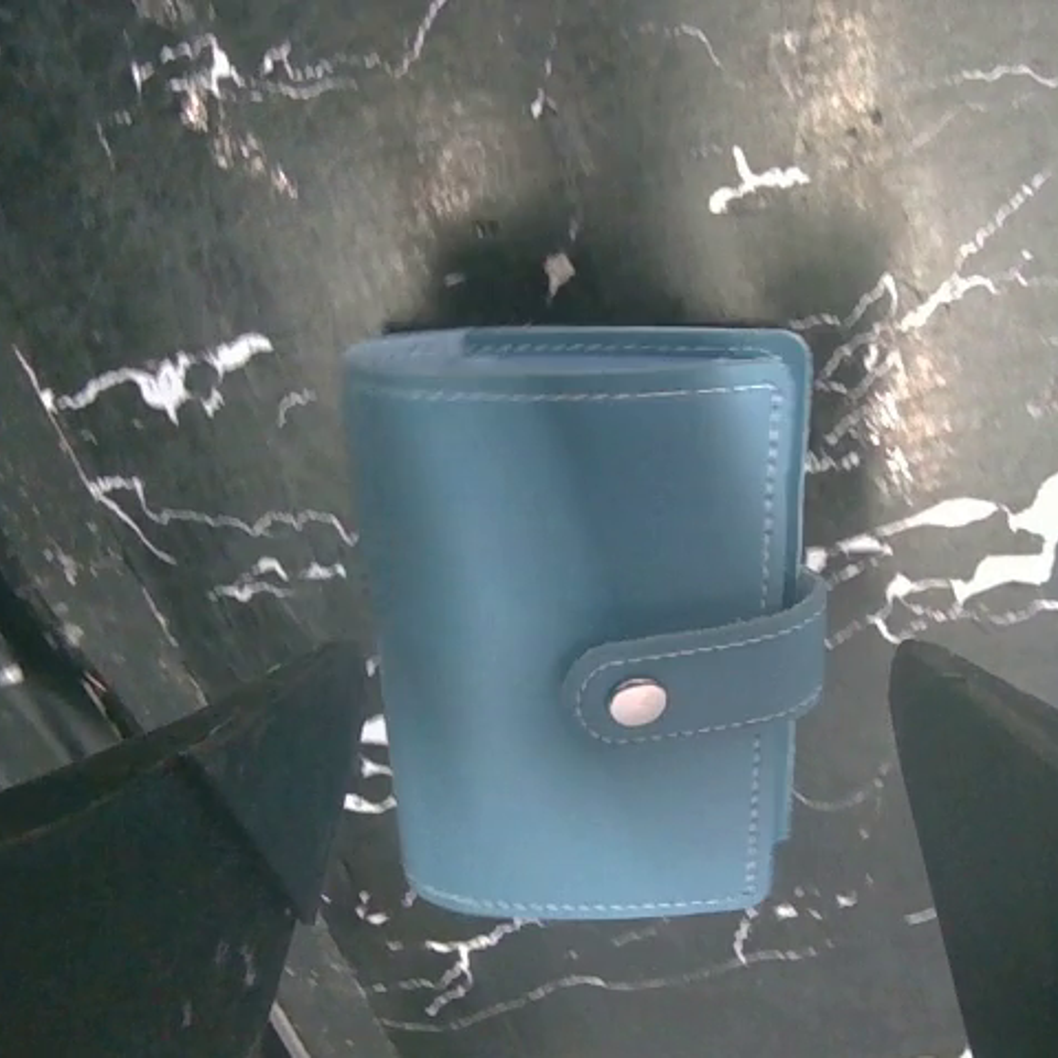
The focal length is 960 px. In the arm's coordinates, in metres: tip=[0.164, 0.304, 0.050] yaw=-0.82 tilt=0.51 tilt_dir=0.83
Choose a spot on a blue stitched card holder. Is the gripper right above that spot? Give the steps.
Blue stitched card holder: pixel (600, 600)
Going straight down, the gripper lands at: (627, 655)
Gap right in the picture ≈ -0.004 m
Gap up in the picture ≈ 0.009 m
Picture right, in the arm's axes = (cos(yaw), sin(yaw)) = (cos(-0.82), sin(-0.82)) = (0.682, -0.731)
Picture up, in the arm's axes = (-sin(yaw), cos(yaw)) = (0.731, 0.682)
Move = gap right · picture right + gap up · picture up = -0.004 · (0.682, -0.731) + 0.009 · (0.731, 0.682) = (0.004, 0.009) m
New position = tip + move = (0.164, 0.304) + (0.004, 0.009) = (0.168, 0.313) m
Distance to move = √(0.004² + 0.009²) = 0.010 m
Lined up (within 0.02 m)? 0.010 < 0.02, so yes
